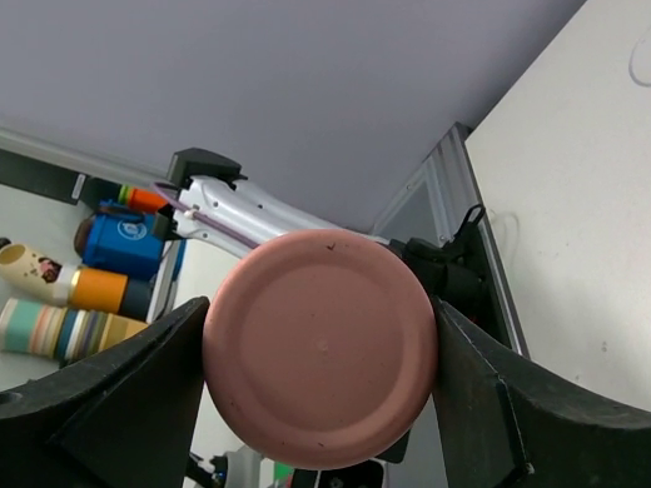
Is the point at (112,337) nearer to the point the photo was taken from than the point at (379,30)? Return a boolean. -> False
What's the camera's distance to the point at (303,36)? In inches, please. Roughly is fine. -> 26
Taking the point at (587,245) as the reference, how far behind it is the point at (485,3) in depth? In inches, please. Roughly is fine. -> 5
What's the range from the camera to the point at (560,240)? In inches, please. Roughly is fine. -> 21
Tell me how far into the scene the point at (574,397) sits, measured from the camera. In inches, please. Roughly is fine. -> 3
